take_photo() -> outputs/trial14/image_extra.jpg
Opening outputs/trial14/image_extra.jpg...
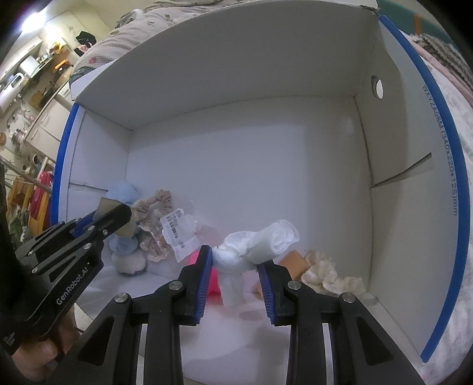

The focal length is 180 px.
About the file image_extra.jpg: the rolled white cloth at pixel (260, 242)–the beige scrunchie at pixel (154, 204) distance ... 144 mm
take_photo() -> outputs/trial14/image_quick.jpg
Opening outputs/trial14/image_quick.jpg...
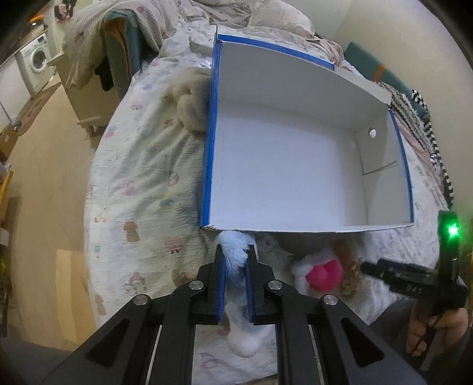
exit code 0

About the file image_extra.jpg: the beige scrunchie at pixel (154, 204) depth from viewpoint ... 193 mm
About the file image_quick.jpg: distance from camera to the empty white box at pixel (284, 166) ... 285 mm
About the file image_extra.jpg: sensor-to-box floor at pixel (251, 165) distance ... 182 mm
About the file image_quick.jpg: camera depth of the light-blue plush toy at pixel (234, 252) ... 111 mm
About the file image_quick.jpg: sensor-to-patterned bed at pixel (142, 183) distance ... 245 mm
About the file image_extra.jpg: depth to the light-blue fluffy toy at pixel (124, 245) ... 181 mm
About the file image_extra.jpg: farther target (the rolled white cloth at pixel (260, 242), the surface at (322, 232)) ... the surface at (322, 232)
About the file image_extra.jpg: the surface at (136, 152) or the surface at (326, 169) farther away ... the surface at (136, 152)
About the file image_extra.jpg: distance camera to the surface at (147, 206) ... 191 mm
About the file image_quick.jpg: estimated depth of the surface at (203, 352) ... 167 mm
